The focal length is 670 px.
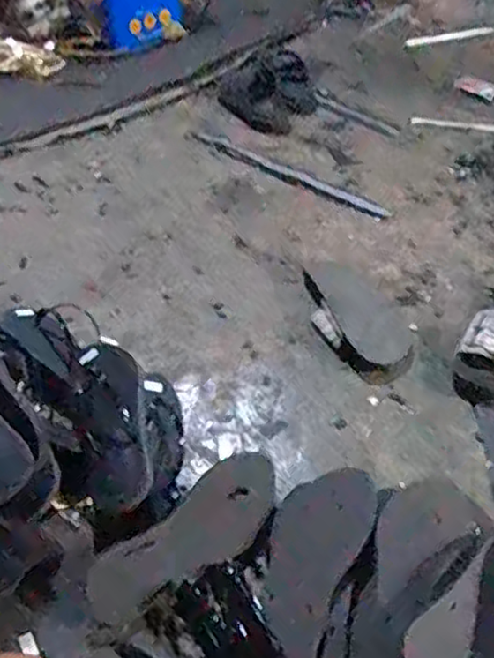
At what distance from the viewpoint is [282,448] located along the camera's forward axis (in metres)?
0.803

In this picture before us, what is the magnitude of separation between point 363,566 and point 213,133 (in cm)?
100.8

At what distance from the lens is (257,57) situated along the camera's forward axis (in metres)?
1.642

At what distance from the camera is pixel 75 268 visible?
1076 mm

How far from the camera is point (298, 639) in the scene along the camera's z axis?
614mm

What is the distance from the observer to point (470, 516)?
2.231 ft

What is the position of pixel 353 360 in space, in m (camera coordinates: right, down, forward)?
(0.141, 0.042, 0.893)

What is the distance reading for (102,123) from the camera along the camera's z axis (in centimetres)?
144.0

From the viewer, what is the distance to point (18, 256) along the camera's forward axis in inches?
42.75

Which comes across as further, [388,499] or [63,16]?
[63,16]

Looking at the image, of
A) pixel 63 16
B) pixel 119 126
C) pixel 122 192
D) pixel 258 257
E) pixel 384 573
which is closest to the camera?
pixel 384 573

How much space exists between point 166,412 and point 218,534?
167 millimetres

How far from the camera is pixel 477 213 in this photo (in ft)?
3.977

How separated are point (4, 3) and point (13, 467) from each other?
1599 mm

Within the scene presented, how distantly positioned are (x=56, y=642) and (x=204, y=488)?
19.1 centimetres

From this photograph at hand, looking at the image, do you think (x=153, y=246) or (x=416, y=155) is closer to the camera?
(x=153, y=246)

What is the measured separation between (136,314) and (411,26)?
4.078ft

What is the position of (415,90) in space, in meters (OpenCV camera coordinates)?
(0.386, -0.545, 1.540)

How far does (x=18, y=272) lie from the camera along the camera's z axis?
1.061 metres

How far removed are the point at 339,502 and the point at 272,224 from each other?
24.24 inches

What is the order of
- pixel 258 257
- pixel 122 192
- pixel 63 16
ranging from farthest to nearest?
pixel 63 16
pixel 122 192
pixel 258 257

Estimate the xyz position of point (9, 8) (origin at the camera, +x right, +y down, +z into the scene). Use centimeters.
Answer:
(-62.9, -84.8, 178.7)
